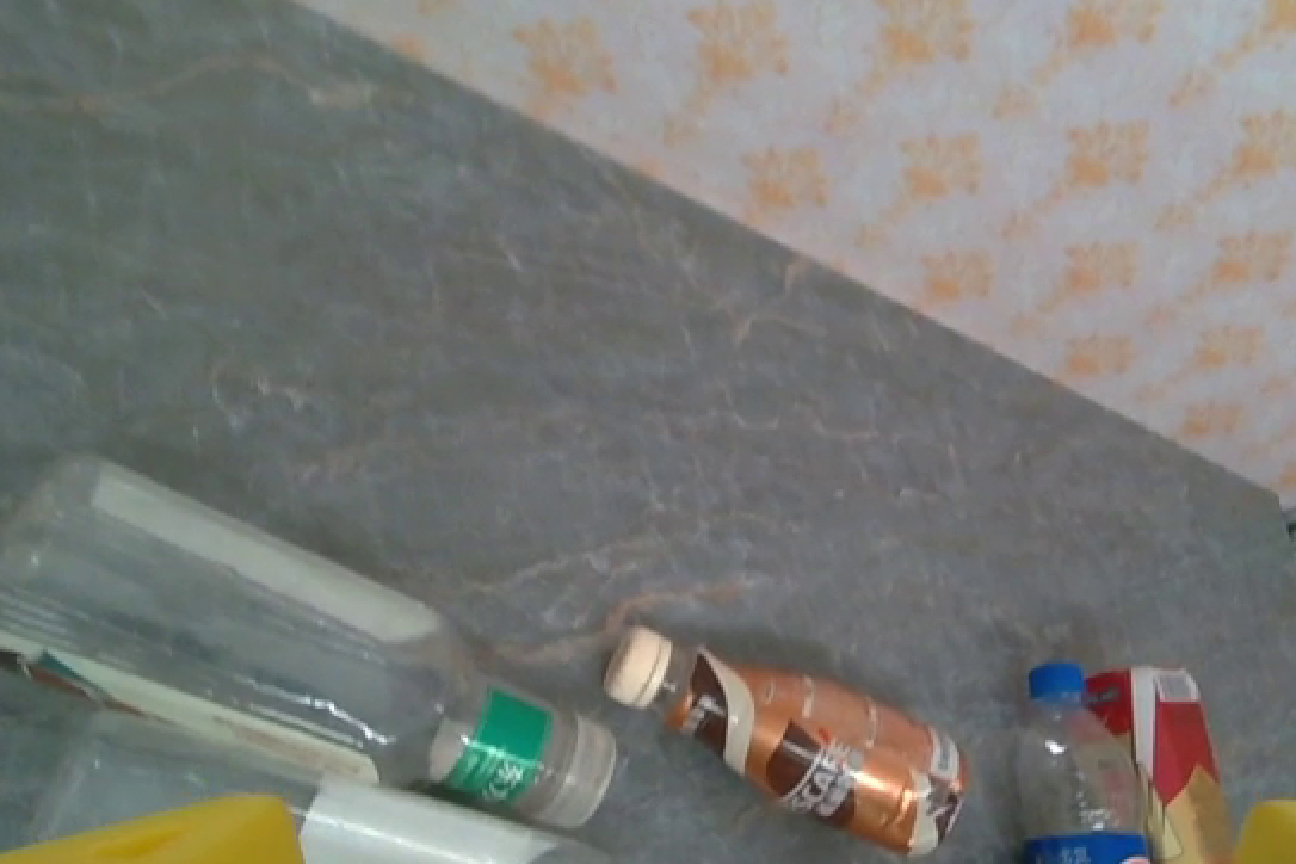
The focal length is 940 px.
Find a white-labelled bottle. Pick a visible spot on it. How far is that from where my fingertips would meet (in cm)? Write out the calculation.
Where the fingertips would meet: at (764, 841), depth: about 9.4 cm
White-labelled bottle: at (156, 605), depth: about 27.3 cm
Forward = object depth - fingertip depth = 27.3 - 9.4 = 17.9 cm
Right of the fingertips: about -17.6 cm
Down from the fingertips: about -0.2 cm
Distance = sqrt(forward^2 + right^2 + down^2) = sqrt(17.9^2 + (-17.6)^2 + (-0.2)^2) = 25.1 cm
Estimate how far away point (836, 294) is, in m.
0.611
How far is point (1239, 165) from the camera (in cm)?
54.5
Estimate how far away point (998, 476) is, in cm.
63.2
